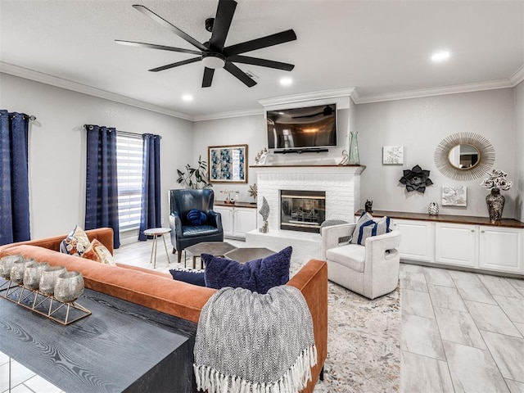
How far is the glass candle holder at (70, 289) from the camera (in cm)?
113.7
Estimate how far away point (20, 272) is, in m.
1.367
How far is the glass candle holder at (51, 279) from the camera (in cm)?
118.1
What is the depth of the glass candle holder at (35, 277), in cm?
127.2
